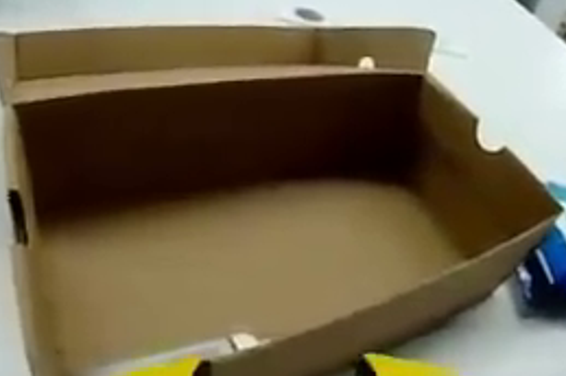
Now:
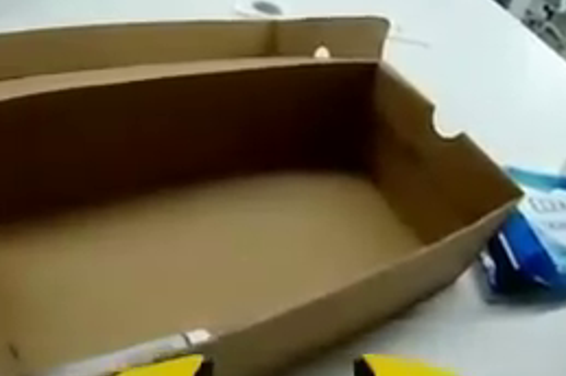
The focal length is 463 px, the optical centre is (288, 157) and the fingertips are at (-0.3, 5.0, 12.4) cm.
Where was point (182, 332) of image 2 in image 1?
[228, 336]
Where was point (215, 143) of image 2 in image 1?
[262, 149]
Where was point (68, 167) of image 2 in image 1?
[117, 168]
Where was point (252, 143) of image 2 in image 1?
[298, 150]
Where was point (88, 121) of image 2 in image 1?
[139, 123]
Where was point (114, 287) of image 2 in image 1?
[162, 289]
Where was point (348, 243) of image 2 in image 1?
[393, 253]
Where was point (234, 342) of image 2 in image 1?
[283, 348]
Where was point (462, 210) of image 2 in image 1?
[504, 224]
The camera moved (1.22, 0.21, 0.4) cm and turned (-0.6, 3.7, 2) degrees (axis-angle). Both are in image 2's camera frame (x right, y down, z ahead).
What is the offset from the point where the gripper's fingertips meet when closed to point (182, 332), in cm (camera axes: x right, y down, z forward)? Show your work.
In image 1: (228, 336)
Lens distortion: too large to triangulate
Depth ~ 23.1 cm
Right of the camera ~ -5.7 cm
Down from the camera ~ 9.4 cm
From the fingertips = (right, down, depth) - fingertips = (-5.7, 9.4, 23.1) - (-0.3, 5.0, 12.4) = (-5.4, 4.4, 10.7) cm
Would the fingertips close on that exact spot? no
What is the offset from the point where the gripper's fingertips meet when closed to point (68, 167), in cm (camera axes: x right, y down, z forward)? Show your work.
In image 1: (117, 168)
Lens distortion: too large to triangulate
Depth ~ 25.3 cm
Right of the camera ~ -13.0 cm
Down from the camera ~ 0.6 cm
From the fingertips = (right, down, depth) - fingertips = (-13.0, 0.6, 25.3) - (-0.3, 5.0, 12.4) = (-12.7, -4.4, 12.9) cm
Would the fingertips close on that exact spot? no
